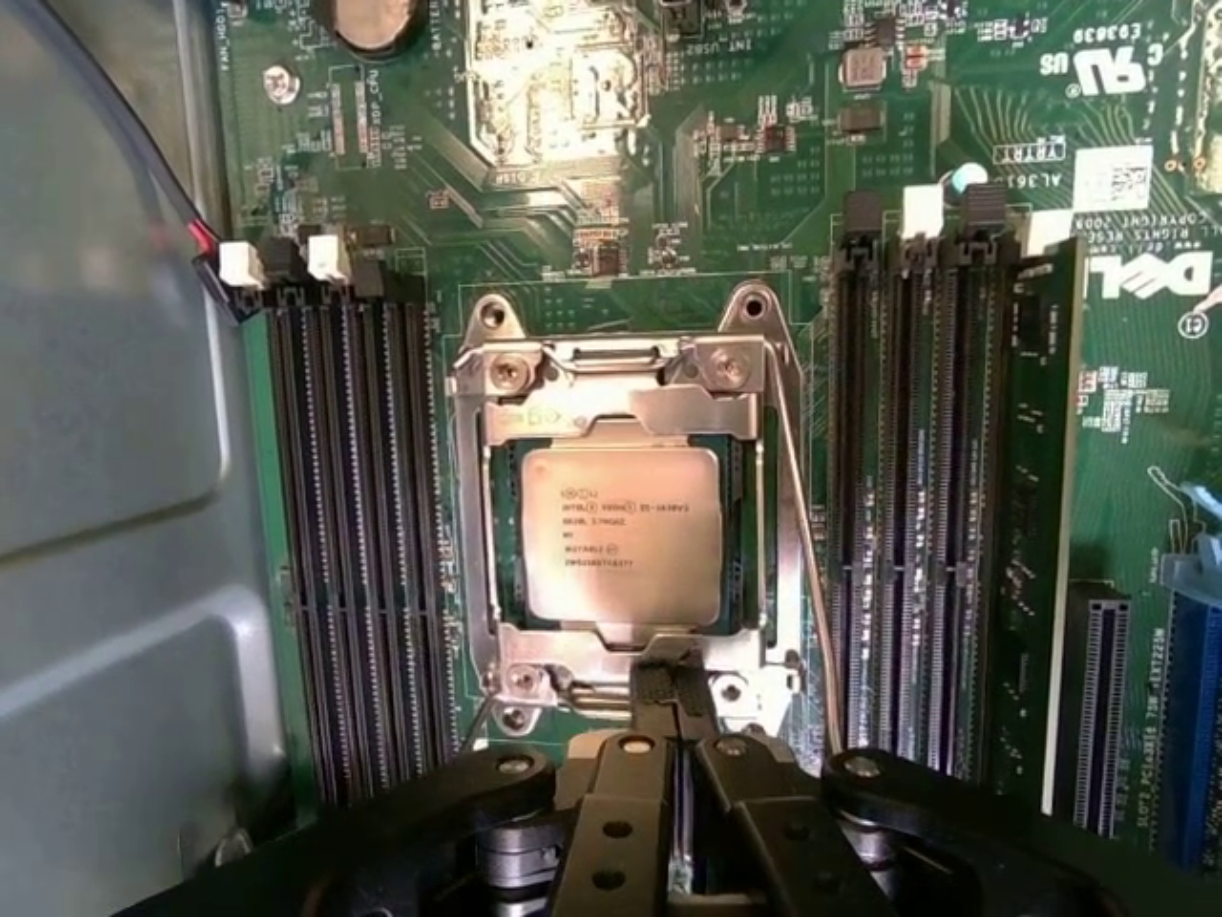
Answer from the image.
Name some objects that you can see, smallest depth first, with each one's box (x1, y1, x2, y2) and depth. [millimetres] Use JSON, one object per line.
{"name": "metal screw", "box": [844, 755, 882, 779], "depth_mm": 103}
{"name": "metal screw", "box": [621, 737, 655, 755], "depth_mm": 114}
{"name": "black memory slot", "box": [968, 233, 1020, 776], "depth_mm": 139}
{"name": "black memory slot", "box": [884, 239, 936, 760], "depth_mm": 139}
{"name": "black expansion slot", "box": [1054, 583, 1130, 837], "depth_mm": 143}
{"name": "black memory slot", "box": [832, 245, 878, 743], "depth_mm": 144}
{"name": "black expansion slot", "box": [829, 191, 884, 745], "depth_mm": 145}
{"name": "black memory slot", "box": [926, 241, 966, 772], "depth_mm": 149}
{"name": "metal screw", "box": [712, 350, 750, 388], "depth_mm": 153}
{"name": "green motherboard", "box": [214, 0, 1222, 846], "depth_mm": 158}
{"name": "metal CPU socket frame", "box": [449, 281, 810, 736], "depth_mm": 159}
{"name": "metal screw", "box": [491, 355, 531, 394], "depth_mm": 162}
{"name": "black memory slot", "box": [391, 308, 456, 768], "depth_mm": 166}
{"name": "metal screw", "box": [262, 65, 302, 105], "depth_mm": 167}
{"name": "black expansion slot", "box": [252, 262, 456, 806], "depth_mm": 171}
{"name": "black memory slot", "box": [269, 302, 342, 800], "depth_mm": 175}
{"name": "metal screw", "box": [500, 707, 527, 732], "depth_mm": 183}

